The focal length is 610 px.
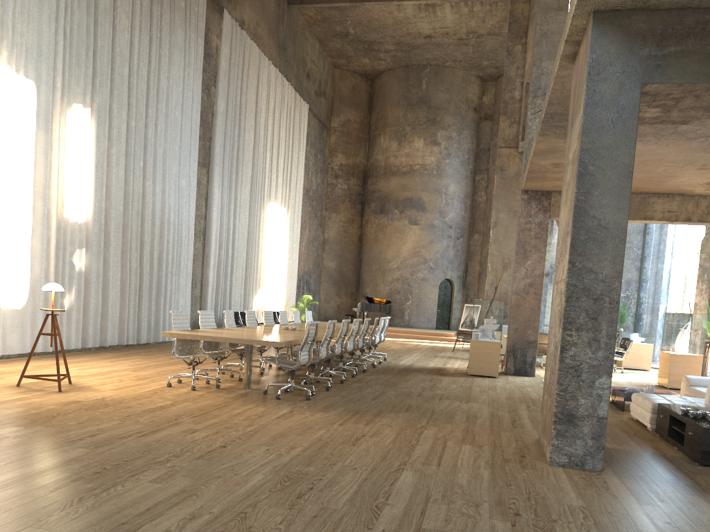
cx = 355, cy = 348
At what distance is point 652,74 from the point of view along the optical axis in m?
4.99

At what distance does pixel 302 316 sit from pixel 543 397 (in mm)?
16800

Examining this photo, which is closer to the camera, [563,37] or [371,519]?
[371,519]

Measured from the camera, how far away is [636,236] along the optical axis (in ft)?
59.5

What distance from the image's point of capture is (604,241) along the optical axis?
515 centimetres

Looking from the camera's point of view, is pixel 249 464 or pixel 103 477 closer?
pixel 103 477

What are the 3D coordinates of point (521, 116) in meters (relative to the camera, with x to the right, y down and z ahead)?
(5.20, -7.28, 19.08)

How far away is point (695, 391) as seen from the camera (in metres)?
9.14

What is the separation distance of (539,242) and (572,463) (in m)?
8.17

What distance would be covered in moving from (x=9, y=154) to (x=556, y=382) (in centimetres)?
876

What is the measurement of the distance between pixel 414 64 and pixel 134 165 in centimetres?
1733

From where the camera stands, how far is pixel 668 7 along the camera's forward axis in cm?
491

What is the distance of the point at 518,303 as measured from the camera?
41.8 feet

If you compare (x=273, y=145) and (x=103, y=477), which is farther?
(x=273, y=145)

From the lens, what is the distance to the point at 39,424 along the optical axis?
5.51 meters

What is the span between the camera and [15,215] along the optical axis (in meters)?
9.56

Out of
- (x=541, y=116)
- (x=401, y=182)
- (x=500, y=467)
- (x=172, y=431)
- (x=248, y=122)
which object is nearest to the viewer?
(x=500, y=467)

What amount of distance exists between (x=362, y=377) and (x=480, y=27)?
17343 millimetres

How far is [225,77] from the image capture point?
53.3 feet

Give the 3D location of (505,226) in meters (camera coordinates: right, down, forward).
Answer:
(4.78, -3.87, 19.39)

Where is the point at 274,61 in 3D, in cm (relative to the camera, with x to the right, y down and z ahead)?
(-263, -942, 2004)

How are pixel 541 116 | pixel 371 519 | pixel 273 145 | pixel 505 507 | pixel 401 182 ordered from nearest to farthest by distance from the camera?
pixel 371 519 → pixel 505 507 → pixel 541 116 → pixel 273 145 → pixel 401 182

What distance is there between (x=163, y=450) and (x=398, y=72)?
82.7 feet
